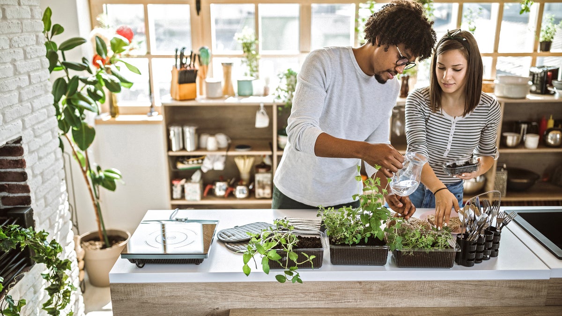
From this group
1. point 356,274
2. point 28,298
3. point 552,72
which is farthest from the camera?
point 552,72

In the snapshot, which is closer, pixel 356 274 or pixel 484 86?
pixel 356 274

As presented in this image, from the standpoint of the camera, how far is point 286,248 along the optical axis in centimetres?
138

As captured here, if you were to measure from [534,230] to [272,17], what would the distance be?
2.36 metres

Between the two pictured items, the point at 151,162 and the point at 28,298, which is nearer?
the point at 28,298

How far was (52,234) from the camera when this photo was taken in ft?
7.43

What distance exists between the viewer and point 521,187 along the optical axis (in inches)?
134

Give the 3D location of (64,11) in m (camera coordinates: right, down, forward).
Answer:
(-1.47, -0.99, 3.17)

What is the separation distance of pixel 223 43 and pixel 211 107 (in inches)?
19.2

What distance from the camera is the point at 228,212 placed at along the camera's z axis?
190 cm

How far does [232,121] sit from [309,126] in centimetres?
206

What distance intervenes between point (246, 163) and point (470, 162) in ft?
5.89

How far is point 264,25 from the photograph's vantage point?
3451 mm

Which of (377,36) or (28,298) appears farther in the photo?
(28,298)

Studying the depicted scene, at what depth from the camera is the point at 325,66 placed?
1733 millimetres

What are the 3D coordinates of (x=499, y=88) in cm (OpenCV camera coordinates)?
(150, -48, 321)

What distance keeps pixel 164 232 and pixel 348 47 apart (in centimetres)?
97

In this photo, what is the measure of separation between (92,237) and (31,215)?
1.28 metres

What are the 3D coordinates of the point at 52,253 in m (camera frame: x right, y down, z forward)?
(-0.80, 0.34, 1.65)

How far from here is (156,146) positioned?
11.4 ft

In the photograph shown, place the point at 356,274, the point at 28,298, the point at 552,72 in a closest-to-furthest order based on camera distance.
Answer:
the point at 356,274, the point at 28,298, the point at 552,72

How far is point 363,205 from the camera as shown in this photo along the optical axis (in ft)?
4.69

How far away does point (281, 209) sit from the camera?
6.45 ft
